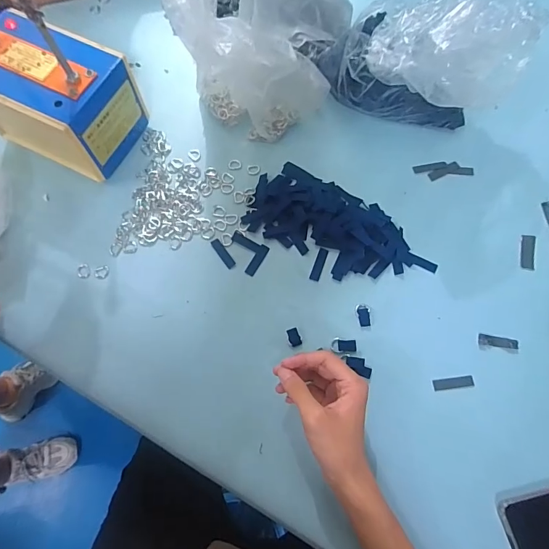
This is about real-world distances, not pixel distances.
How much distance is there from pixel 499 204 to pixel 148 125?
1.711 ft

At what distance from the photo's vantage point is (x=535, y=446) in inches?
17.14

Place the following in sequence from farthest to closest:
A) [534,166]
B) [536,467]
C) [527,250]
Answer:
1. [534,166]
2. [527,250]
3. [536,467]

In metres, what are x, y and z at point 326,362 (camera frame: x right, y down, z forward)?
(0.055, 0.093, 0.399)

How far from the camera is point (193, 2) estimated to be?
1.327 feet

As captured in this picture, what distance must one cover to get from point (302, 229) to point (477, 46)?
1.020 ft

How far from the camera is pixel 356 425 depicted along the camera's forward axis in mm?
373

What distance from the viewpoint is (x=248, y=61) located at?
0.486 meters

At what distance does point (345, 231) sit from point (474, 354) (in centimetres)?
22.1

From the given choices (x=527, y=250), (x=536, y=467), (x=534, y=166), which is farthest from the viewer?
(x=534, y=166)

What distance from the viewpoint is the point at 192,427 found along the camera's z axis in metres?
0.436

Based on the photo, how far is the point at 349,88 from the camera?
53.7cm

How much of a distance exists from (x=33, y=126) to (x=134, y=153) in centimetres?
13.3

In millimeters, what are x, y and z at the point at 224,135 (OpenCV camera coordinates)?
(-74, -207, 578)

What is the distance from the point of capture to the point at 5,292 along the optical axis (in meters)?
0.487

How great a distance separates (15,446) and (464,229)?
1217 mm

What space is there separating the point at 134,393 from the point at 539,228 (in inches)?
22.49

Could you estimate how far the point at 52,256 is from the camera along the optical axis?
0.511 metres

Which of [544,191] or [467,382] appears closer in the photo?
[467,382]

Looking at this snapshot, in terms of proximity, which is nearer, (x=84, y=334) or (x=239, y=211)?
(x=84, y=334)

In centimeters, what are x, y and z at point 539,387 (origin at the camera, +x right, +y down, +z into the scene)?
(31.8, 13.6, 45.3)

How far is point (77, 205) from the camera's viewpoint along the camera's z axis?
0.537 m

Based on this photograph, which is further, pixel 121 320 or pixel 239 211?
pixel 239 211
